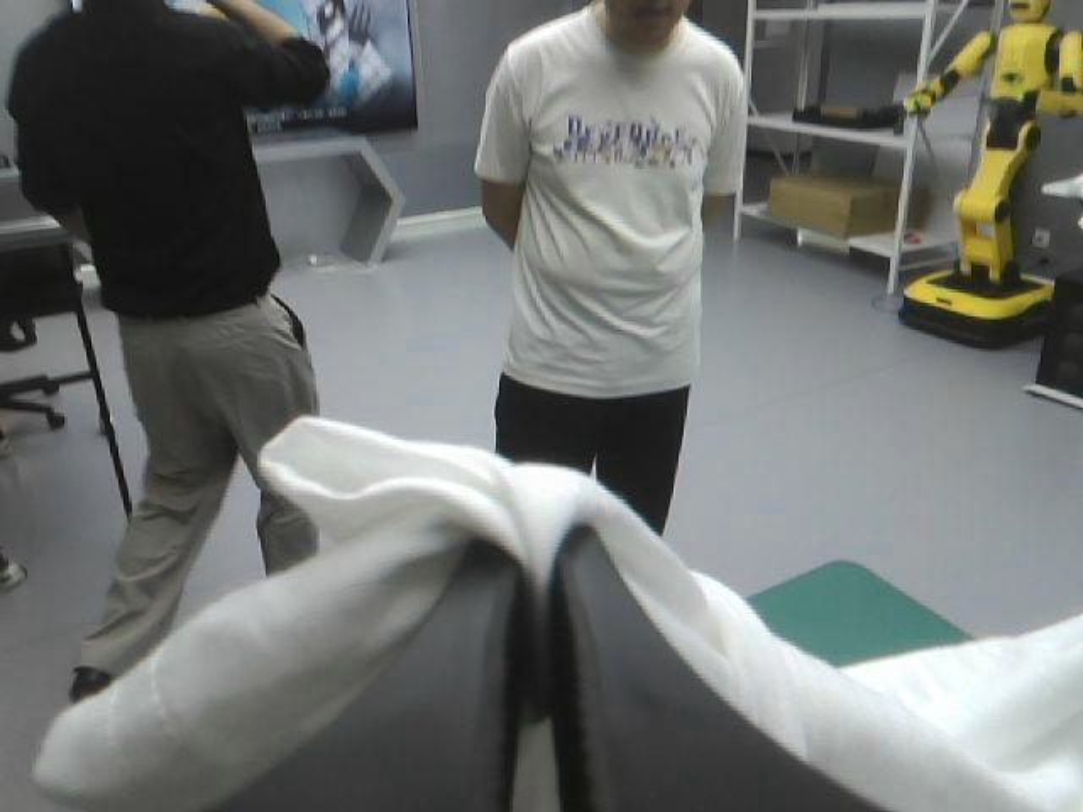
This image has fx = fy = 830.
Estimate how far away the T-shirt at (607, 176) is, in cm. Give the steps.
Real span: about 58.1 cm
Edges: (580, 394), (623, 51)
Span in pixels = sqrt((623 - 580)^2 + (394 - 51)^2) = 346 px
Depth = focal length * real span / span in pixels = 830 * 58.1 / 346 = 139.4 cm
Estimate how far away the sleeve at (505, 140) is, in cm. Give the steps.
Real span: about 17.0 cm
Edges: (499, 182), (515, 82)
Span in pixels = sqrt((515 - 499)^2 + (182 - 82)^2) = 101 px
Depth = focal length * real span / span in pixels = 830 * 17.0 / 101 = 139.7 cm
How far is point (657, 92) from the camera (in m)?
1.317
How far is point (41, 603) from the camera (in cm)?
232.6
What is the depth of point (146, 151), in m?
1.437
